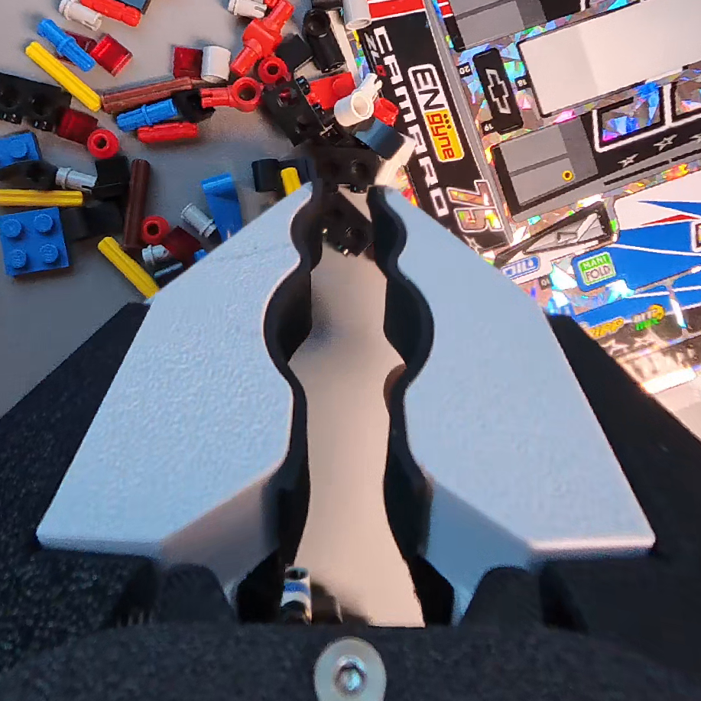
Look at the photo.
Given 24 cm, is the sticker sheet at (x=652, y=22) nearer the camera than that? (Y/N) Y.
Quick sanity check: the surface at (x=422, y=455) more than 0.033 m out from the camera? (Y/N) Y.
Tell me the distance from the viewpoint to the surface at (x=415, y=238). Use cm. Approximately 11.0 cm.
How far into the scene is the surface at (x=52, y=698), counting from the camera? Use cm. The surface at (x=52, y=698) sits about 5.4 cm away.
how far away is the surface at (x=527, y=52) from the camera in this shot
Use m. Somewhere near 0.162 m.
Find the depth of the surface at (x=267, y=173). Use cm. It's roughly 15.9 cm from the lens.
